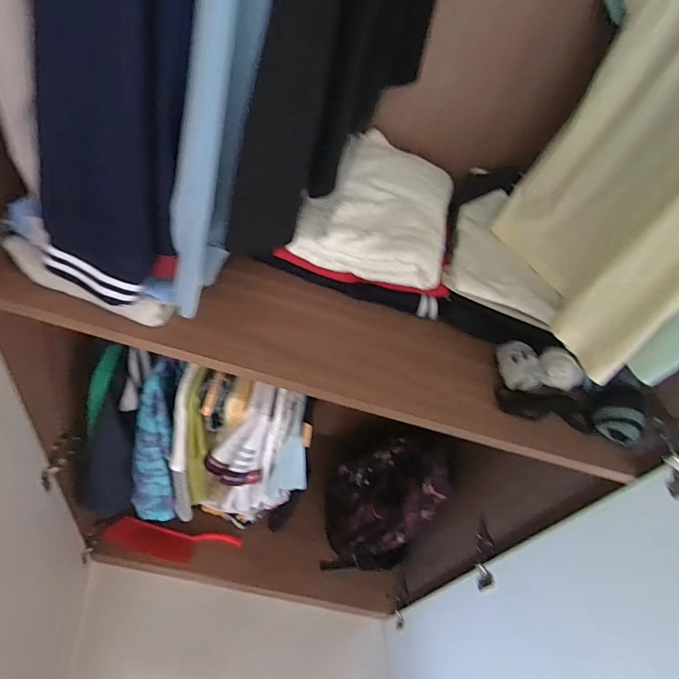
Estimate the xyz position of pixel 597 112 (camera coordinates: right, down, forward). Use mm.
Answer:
(348, -306, 578)

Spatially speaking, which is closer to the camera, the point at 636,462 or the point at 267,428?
the point at 636,462

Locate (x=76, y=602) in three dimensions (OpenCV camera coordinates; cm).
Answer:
(-62.8, 62.9, 104.6)

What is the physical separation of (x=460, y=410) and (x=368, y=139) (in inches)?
19.62

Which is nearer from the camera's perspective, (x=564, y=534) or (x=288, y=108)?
(x=288, y=108)

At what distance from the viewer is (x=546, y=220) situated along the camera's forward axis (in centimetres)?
64.6

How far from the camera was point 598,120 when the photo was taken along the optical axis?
0.58 meters

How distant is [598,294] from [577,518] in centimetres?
40.6

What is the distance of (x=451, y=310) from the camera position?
2.327 feet

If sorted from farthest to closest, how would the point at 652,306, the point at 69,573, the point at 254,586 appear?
the point at 254,586, the point at 69,573, the point at 652,306

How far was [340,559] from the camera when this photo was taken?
1.24 m

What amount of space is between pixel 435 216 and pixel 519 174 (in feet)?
0.55

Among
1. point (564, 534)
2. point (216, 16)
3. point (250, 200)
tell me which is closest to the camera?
point (216, 16)

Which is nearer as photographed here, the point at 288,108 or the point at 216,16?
the point at 216,16

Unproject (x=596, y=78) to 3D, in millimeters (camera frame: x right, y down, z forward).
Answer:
(347, -353, 579)

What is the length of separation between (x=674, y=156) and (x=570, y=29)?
0.28m

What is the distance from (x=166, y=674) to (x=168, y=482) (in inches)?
23.10

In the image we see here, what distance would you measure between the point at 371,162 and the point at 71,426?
0.72m

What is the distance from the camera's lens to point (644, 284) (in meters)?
0.48

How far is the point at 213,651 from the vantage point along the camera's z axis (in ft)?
3.64

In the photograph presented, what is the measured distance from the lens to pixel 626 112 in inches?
21.47

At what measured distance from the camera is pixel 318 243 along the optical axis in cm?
61.2

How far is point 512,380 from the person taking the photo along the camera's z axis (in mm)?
619
